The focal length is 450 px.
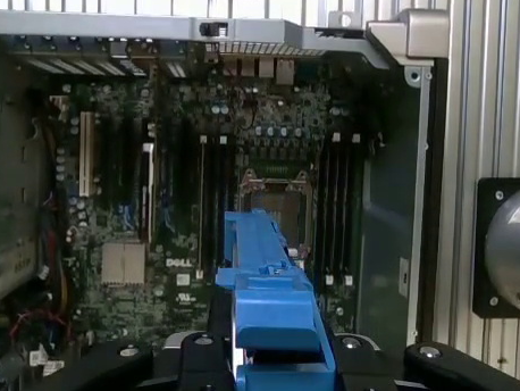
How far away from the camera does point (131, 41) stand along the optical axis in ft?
1.03

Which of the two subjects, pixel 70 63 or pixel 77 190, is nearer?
pixel 70 63

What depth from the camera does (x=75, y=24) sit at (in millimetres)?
295

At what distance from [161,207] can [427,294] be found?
25.9cm

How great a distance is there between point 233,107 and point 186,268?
0.580 feet

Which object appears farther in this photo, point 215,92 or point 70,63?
point 215,92

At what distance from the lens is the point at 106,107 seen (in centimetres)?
45.2

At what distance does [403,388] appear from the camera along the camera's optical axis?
108 mm

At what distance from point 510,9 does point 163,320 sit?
0.51m

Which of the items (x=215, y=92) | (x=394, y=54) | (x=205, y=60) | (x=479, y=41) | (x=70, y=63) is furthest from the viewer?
(x=479, y=41)

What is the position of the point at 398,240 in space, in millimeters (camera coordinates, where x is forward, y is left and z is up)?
(389, -116, -37)

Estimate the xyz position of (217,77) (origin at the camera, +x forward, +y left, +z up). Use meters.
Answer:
(0.456, 0.044, 0.121)

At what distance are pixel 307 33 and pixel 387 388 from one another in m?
0.28

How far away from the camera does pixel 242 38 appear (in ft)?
1.02

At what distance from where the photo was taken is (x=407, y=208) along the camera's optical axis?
0.37 meters

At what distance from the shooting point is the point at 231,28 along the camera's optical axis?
309 mm

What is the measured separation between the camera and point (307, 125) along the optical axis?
0.47 m

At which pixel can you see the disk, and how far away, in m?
[270, 317], 0.105 m
